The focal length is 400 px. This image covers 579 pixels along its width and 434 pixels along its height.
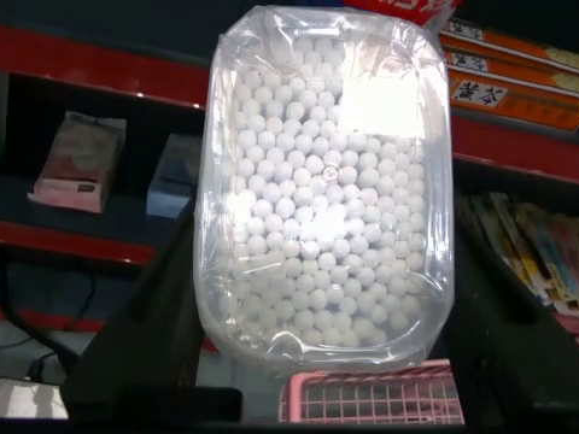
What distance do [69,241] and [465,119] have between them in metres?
0.678

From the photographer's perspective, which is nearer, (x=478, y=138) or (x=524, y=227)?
(x=478, y=138)

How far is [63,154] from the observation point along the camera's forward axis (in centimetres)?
73.5

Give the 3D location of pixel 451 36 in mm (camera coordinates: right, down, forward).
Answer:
(160, -177, 387)

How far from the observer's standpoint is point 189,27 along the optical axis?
0.391m

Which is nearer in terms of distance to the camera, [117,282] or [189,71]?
[189,71]

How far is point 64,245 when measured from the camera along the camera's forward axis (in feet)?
2.355

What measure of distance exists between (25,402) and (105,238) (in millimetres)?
389

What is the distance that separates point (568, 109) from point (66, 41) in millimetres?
492

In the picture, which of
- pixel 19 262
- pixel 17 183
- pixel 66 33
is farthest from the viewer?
pixel 19 262

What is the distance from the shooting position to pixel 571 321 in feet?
2.586

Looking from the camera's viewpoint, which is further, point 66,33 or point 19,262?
point 19,262

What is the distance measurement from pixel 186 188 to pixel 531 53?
0.563 metres

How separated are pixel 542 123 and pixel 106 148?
2.328 feet

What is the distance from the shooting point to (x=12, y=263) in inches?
39.05

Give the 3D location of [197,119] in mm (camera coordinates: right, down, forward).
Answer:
(-198, -208, 843)

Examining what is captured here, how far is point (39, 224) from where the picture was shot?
0.692 metres

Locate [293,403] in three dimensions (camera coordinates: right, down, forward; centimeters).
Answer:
(0.5, 20.8, 43.6)

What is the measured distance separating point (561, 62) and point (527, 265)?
0.516 metres

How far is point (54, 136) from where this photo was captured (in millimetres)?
782

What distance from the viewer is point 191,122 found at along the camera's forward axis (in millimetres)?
846

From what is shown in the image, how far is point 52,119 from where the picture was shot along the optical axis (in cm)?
79.1

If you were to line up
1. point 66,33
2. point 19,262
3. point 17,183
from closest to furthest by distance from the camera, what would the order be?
point 66,33
point 17,183
point 19,262
